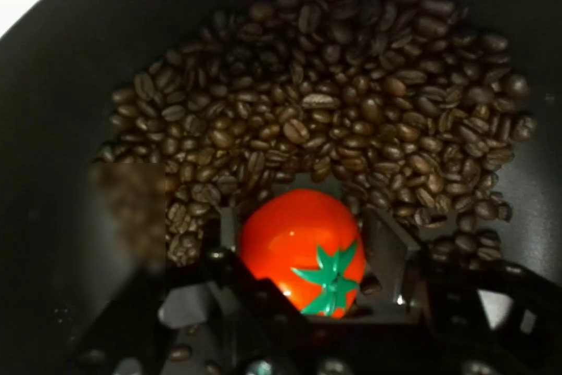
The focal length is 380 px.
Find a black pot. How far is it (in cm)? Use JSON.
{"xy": [11, 277], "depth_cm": 15.3}
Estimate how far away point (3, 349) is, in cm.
15.1
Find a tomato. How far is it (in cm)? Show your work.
Pixel: (302, 246)
Endpoints: (258, 210), (357, 285)
Size in the image = √((357 − 258)² + (285 − 210)²) = 124 px
Physical size ≈ 4.9 cm
Distance = focal length × physical size ÷ size in the image = 380 × 4.9 ÷ 124 = 15.0 cm
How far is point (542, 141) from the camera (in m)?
0.156
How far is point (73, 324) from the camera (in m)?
0.193
